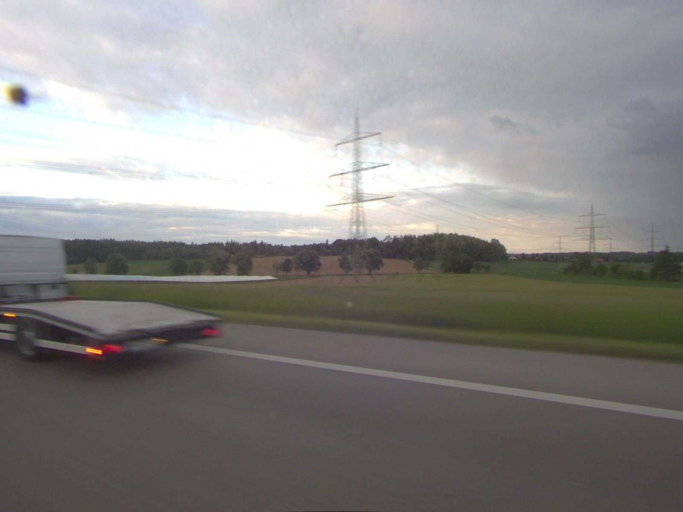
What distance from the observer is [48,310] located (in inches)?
266

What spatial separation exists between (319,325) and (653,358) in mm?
6644

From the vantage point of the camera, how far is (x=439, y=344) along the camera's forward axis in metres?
8.34

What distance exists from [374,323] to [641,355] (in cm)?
614

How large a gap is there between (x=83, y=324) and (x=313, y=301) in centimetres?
814

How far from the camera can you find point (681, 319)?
881cm

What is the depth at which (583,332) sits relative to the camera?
9111 millimetres

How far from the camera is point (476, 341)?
8.37 meters

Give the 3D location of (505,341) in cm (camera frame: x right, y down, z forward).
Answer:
(322, 161, 825)

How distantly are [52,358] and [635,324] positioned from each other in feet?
36.9

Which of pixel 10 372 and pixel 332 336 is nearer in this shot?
pixel 10 372

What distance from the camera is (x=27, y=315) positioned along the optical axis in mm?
6541

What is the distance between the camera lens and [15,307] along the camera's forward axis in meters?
7.42

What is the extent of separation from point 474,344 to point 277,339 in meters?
4.03

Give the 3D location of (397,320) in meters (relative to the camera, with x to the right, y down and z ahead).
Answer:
(1.54, 1.70, 11.48)

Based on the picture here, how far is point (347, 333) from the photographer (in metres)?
9.71

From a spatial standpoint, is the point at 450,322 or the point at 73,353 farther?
the point at 450,322

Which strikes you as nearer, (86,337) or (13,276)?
(86,337)

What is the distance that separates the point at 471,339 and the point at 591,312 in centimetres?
327

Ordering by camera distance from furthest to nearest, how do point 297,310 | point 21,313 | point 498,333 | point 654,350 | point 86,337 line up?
point 297,310, point 498,333, point 654,350, point 21,313, point 86,337

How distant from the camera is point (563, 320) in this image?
9376 mm

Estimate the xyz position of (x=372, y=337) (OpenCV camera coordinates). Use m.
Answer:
(0.68, 1.73, 9.25)

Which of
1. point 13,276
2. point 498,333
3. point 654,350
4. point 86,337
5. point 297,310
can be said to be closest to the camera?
point 86,337
